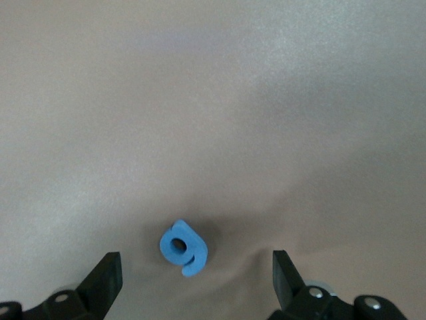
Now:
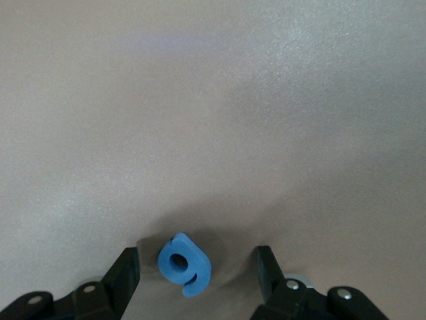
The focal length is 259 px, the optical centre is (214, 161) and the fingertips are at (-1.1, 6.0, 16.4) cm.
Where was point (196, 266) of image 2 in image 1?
[193, 249]
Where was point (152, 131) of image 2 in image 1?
[155, 130]
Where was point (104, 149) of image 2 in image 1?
[111, 145]
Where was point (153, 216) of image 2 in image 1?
[155, 205]
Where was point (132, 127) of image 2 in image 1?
[137, 126]
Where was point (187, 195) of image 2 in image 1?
[186, 186]
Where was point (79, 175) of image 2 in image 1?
[89, 169]
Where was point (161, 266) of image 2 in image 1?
[162, 249]
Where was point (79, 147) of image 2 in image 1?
[89, 143]
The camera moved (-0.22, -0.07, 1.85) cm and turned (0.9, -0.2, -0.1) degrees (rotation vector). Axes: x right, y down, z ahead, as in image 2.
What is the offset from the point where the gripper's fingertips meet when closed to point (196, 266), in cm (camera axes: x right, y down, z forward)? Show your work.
Same point in image 1: (193, 249)
Lens distortion: small, but the point shifts too little to triangulate reliably
Depth ≈ 14.5 cm
Right of the camera = (x - centre x) · depth / focal length = (196 - 214) · 14.5 / 259 = -1.0 cm
Down from the camera = (y - centre y) · depth / focal length = (266 - 161) · 14.5 / 259 = 5.9 cm
Offset = (right, down, depth) - fingertips = (-1.0, 5.9, 14.5) - (-1.1, 6.0, 16.4) = (0.1, -0.1, -1.9) cm
Between the fingers? yes
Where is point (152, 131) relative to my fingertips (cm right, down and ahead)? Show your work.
Same point in image 1: (155, 130)
Lens distortion: small
With the camera's turn undone = (155, 130) rotated by (-0.9, 0.2, 0.1) degrees = (156, 134)
Parallax in x = 156 - 152 = 4 px, too small to triangulate
Depth ≈ 14.9 cm
Right of the camera = (x - centre x) · depth / focal length = (152 - 214) · 14.9 / 259 = -3.6 cm
Down from the camera = (y - centre y) · depth / focal length = (131 - 161) · 14.9 / 259 = -1.7 cm
Offset = (right, down, depth) - fingertips = (-3.6, -1.7, 14.9) - (-1.1, 6.0, 16.4) = (-2.5, -7.7, -1.5) cm
Between the fingers? no
